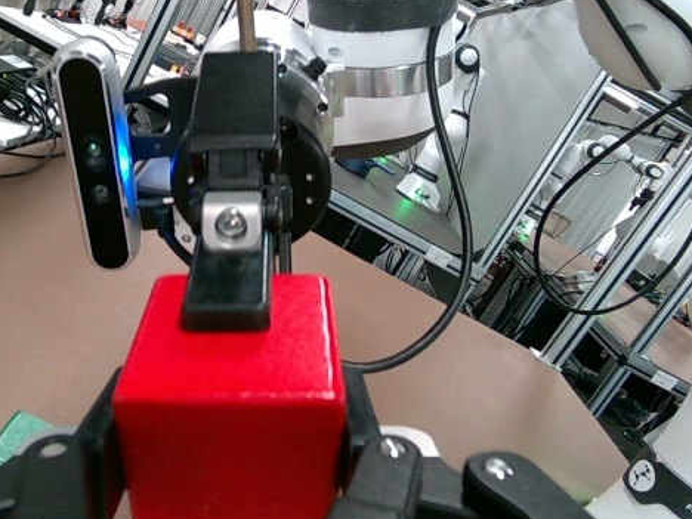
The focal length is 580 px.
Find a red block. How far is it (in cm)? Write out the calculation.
Position in the image: (231, 417)
Edges: (113, 401), (345, 401)
Size in the image = 345 - 113 = 232 px
True size ≈ 5.0 cm
Depth = focal length × true size / size in the image = 580 × 5.0 / 232 = 12.5 cm
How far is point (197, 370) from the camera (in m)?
0.130
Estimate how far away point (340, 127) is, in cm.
39.1
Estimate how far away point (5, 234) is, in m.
0.705
